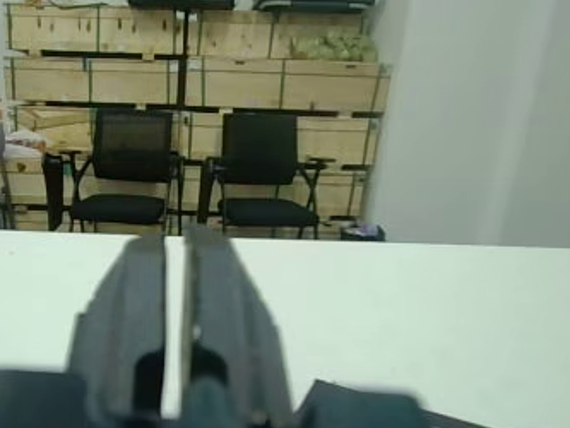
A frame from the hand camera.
Input: Which is the more distant of pixel (483, 415) and pixel (312, 4)?
Output: pixel (312, 4)
Input: Which of these is closer to the viewer: pixel (60, 247) or pixel (396, 192)?
Output: pixel (60, 247)
Input: What distance is pixel (375, 52) from the camera at? Answer in metres. Digits only.
Output: 2.80
Input: Next, the distance between pixel (312, 4) and pixel (396, 192). Answer in metres. Digits only.
Output: 1.03
